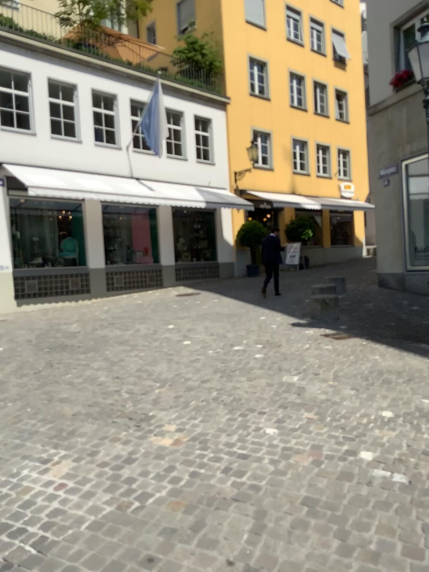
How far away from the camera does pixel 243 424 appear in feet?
12.0

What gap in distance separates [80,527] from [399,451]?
2.04m

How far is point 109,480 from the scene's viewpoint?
2.92m

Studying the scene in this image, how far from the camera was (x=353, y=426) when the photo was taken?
3504 mm

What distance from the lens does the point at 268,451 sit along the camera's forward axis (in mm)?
3188

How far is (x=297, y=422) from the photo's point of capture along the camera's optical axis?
143 inches

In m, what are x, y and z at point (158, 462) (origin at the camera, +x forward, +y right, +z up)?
(3.13, -0.38, -1.19)

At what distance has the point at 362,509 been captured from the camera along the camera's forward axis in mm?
2498

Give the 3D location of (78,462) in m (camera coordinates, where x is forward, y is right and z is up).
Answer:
(3.16, -0.93, -1.20)

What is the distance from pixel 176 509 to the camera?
101 inches

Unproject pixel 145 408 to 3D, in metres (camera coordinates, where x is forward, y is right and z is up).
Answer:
(4.13, -0.62, -1.10)

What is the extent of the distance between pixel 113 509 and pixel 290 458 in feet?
3.82

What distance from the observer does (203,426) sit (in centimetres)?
367

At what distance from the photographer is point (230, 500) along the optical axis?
104 inches
